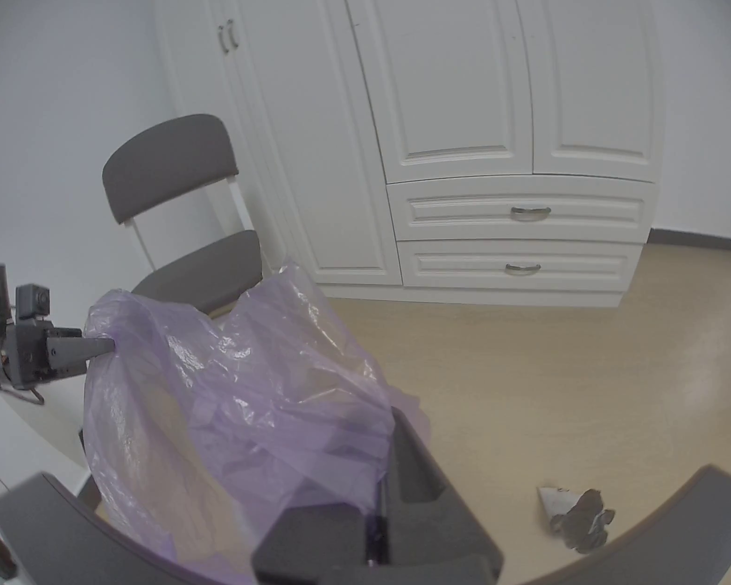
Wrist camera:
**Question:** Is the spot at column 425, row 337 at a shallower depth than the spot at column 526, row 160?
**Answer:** nope

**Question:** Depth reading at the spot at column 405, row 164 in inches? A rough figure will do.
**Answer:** 24

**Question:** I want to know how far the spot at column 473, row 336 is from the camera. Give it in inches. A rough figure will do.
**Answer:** 28

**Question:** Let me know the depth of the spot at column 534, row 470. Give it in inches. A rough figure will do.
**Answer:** 15

